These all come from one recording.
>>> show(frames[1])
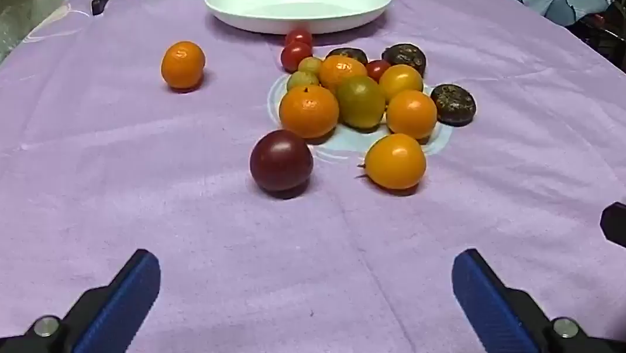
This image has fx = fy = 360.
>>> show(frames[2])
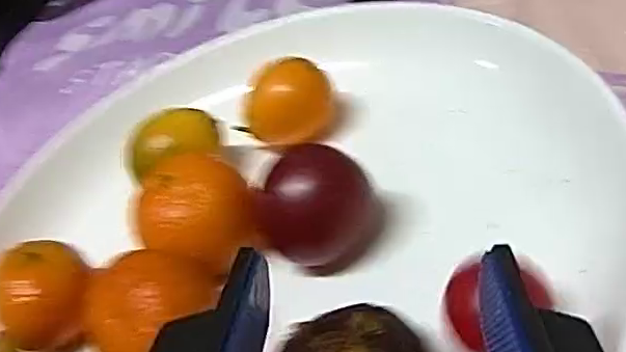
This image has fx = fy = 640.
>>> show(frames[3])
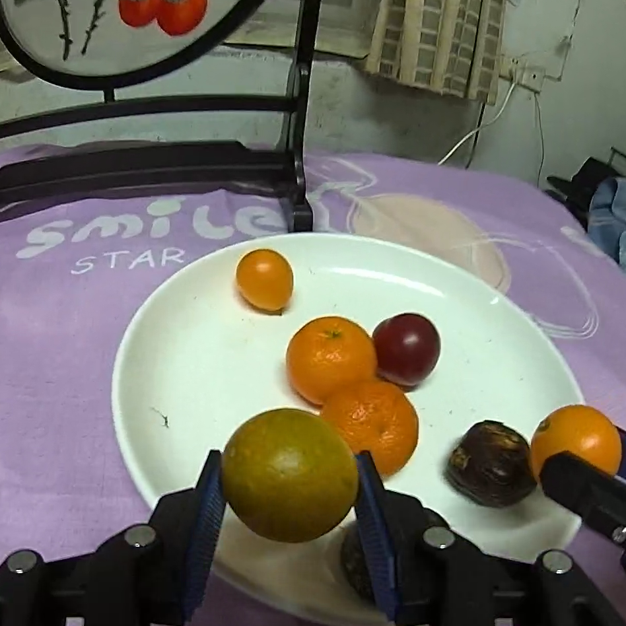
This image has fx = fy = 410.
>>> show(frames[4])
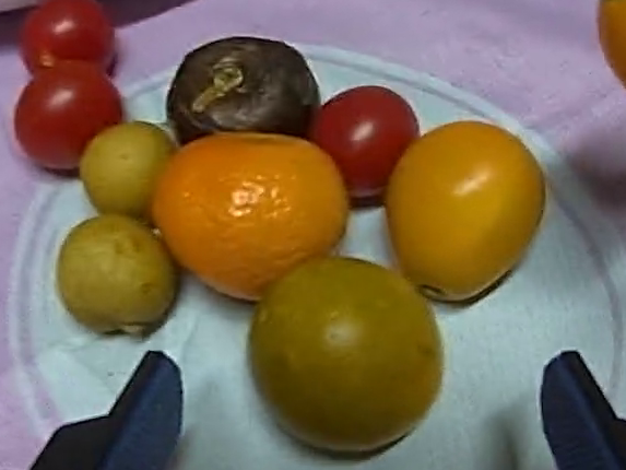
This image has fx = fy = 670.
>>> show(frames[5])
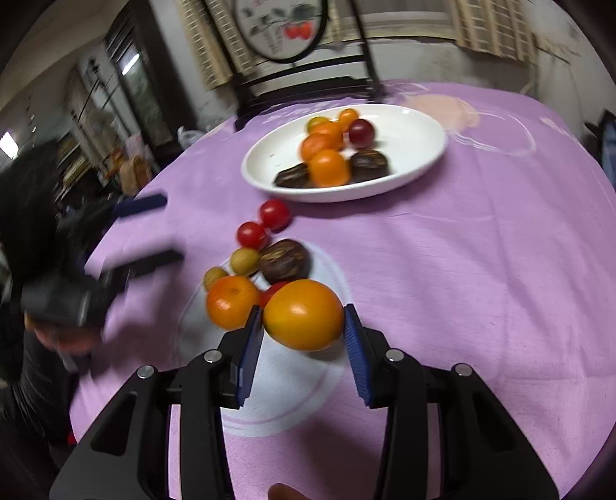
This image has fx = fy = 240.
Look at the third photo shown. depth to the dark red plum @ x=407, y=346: 20 centimetres
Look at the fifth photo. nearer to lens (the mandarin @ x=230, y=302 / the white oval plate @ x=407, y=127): The mandarin
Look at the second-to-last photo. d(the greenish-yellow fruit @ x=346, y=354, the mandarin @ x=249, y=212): 4 centimetres
